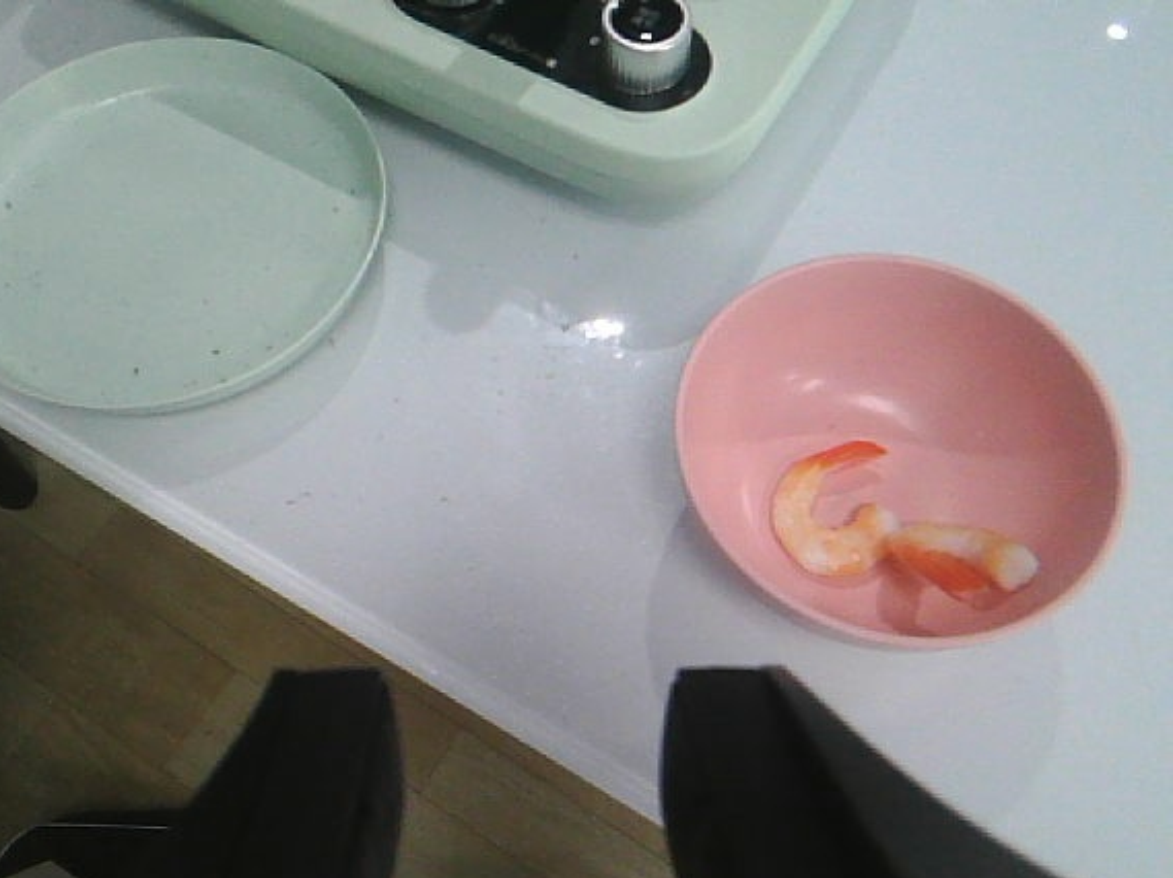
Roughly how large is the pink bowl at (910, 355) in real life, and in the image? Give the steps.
Physical size ≈ 13.4 cm
Opposite edges: (679, 451), (1122, 451)
Size in the image = 1122 − 679 = 443 px
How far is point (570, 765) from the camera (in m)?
0.335
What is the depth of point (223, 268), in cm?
41.4
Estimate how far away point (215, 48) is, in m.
0.445
